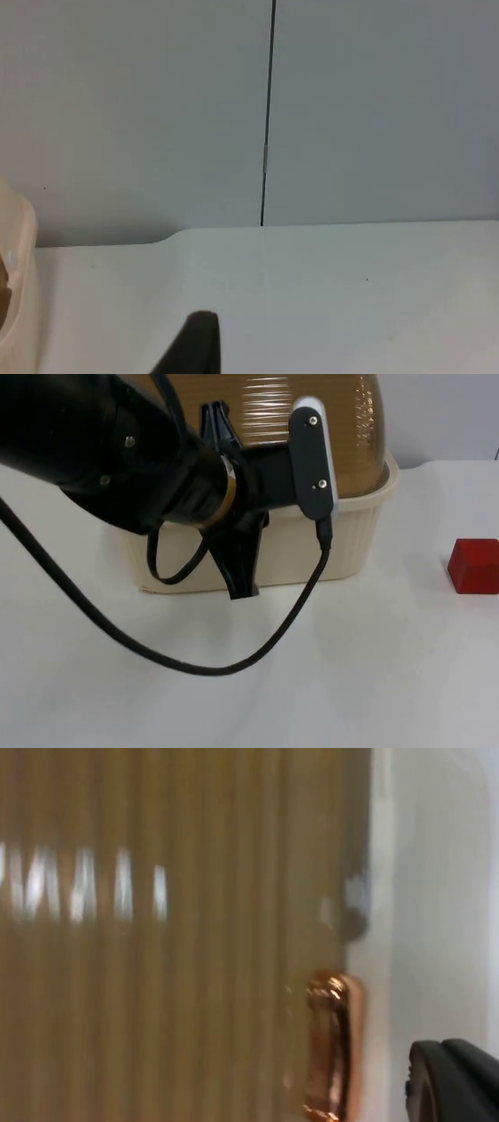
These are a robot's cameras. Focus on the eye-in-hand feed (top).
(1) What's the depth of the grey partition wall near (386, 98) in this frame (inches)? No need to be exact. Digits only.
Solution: 25
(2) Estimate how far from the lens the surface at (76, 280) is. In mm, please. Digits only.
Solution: 678
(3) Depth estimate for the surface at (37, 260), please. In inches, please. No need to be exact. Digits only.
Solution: 28
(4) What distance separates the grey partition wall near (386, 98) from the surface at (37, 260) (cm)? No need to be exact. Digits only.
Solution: 48
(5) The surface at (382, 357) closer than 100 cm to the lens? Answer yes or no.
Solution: Yes.
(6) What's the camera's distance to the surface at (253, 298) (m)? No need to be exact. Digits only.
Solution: 0.66
